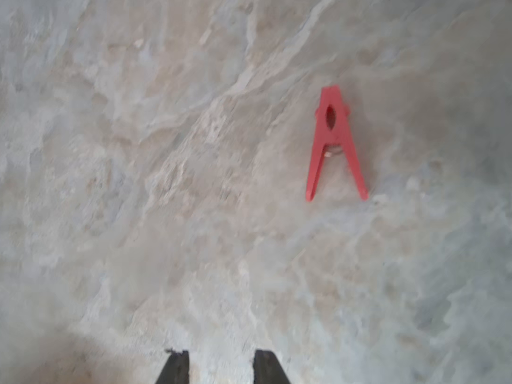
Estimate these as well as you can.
<question>Tell me if the tool tip is pointed at the red pin seen at [335, 134] with no more than 3 centimetres of miss.</question>
<answer>No.</answer>
<question>Along the gripper's pointing direction, would the red pin seen at [335, 134] lie beyond a 5.6 centimetres advance?</question>
<answer>Yes.</answer>
